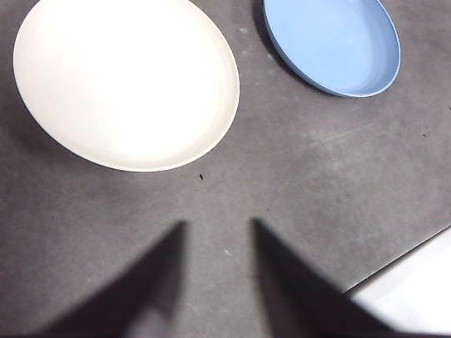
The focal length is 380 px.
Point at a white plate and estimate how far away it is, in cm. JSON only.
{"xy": [125, 72], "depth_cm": 36.2}
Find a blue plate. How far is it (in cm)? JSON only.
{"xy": [332, 27], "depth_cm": 49.5}
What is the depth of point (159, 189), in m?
0.339
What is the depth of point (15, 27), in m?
0.343
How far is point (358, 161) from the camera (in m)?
0.435
